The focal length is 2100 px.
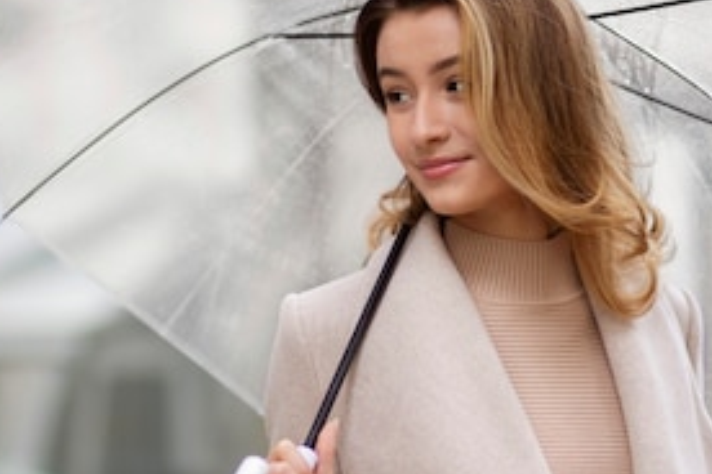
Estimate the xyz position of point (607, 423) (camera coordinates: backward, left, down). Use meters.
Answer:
(-2.31, -0.28, 0.21)

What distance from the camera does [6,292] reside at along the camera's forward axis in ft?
27.0

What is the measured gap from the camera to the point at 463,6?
221 cm

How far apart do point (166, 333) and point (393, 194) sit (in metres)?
0.39

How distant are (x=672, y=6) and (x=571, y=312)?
440 millimetres

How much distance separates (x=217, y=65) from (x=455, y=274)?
1.98 feet

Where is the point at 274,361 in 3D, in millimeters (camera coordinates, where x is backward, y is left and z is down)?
(-2350, 91, 141)

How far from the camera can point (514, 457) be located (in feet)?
7.25

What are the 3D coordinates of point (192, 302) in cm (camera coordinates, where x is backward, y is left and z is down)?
(-269, 21, 8)

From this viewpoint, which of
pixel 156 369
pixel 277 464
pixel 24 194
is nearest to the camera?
pixel 277 464

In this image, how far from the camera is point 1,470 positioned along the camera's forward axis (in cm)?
807

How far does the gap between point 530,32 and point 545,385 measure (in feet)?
1.28

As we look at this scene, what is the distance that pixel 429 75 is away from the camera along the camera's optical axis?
2246mm

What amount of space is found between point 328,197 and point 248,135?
0.53ft

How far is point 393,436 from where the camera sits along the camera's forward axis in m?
2.22

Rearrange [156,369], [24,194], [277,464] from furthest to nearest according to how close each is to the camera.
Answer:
[156,369] → [24,194] → [277,464]

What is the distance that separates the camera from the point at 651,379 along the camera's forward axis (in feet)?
7.55

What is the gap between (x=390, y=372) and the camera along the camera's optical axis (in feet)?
7.37

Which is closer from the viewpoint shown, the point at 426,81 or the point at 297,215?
the point at 426,81

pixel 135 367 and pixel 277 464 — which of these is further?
pixel 135 367

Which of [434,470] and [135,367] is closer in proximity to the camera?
[434,470]

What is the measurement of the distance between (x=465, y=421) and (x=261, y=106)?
2.56 ft

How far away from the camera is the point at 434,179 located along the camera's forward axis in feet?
7.42
